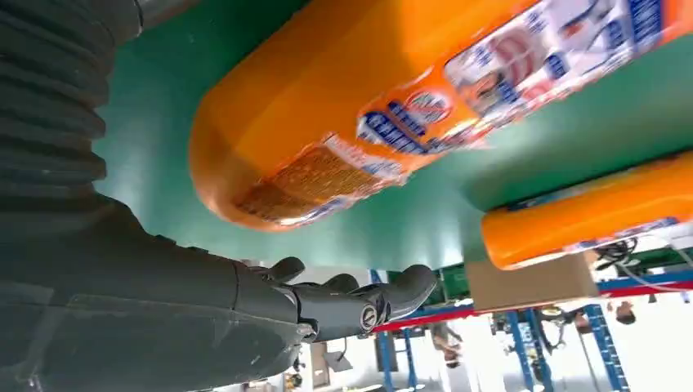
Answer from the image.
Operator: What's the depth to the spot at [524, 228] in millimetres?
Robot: 412 millimetres.
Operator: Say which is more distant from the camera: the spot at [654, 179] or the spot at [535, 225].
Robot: The spot at [535, 225].
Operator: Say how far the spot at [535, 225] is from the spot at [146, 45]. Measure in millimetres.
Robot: 406 millimetres.
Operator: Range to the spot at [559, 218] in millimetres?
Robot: 388 millimetres.
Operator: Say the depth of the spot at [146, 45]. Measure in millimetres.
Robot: 154 millimetres.
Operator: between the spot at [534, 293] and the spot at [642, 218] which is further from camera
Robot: The spot at [534, 293].
